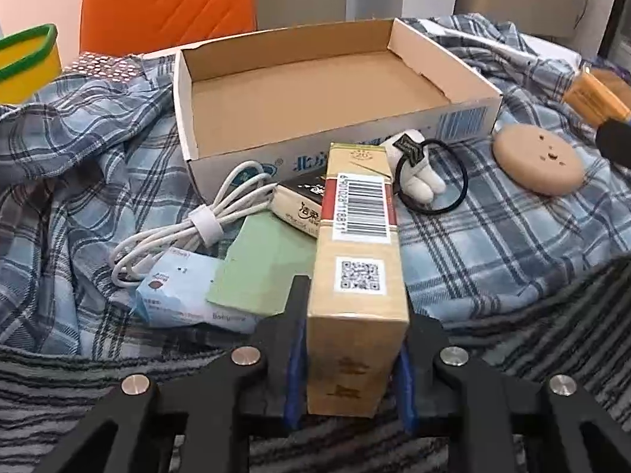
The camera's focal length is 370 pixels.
The vertical direction in the picture that takes the barcoded carton at <356, 301> to the cardboard box at <270, 97> is up.
the cardboard box at <270, 97> is the destination; in depth from the camera, the barcoded carton at <356, 301> goes farther
